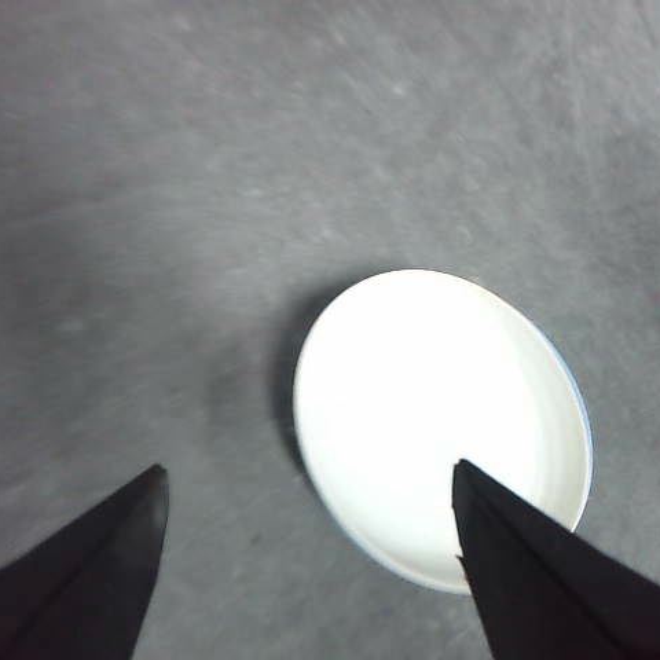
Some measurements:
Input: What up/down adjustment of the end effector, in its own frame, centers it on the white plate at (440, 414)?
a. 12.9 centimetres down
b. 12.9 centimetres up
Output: a. 12.9 centimetres down
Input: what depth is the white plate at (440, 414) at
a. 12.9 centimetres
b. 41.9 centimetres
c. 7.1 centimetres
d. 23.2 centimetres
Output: b. 41.9 centimetres
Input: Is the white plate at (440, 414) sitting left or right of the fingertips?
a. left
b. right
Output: b. right
